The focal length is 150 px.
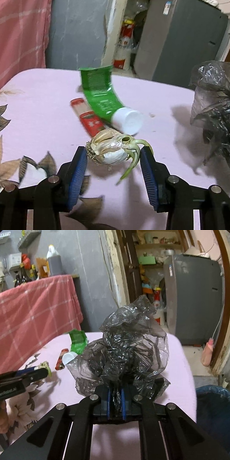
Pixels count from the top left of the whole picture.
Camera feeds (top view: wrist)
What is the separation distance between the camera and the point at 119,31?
0.519 meters

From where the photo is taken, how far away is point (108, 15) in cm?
44.7

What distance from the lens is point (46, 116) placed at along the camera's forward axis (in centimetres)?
18.6

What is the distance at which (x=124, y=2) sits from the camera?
1.379ft

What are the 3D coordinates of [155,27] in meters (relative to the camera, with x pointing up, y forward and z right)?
(0.650, 0.953, 0.304)

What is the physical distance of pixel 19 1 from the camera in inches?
7.03

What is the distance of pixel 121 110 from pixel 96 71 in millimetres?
94

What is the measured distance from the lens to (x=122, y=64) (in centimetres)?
145.2

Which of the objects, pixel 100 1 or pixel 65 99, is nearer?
pixel 65 99

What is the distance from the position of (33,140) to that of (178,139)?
0.621 feet

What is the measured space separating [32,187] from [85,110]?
5.70 inches

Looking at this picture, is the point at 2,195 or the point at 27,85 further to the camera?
the point at 27,85

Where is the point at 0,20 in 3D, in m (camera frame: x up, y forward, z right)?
(0.152, 0.152, -0.185)

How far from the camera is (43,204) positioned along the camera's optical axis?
5.4 centimetres

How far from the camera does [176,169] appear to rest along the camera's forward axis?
0.526ft

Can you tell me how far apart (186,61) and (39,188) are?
1117 millimetres

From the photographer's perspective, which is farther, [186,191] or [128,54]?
[128,54]
